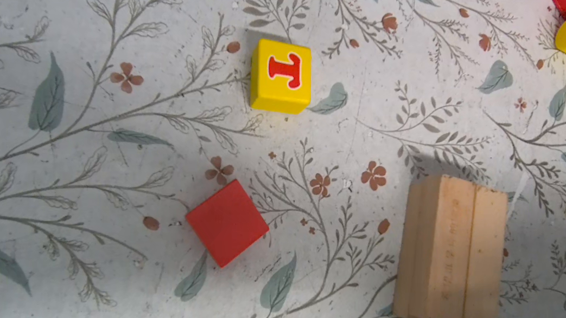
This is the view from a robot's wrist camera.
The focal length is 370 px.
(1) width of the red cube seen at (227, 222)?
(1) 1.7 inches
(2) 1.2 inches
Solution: 2
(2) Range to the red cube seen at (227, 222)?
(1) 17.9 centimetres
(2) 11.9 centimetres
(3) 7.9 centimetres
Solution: 1
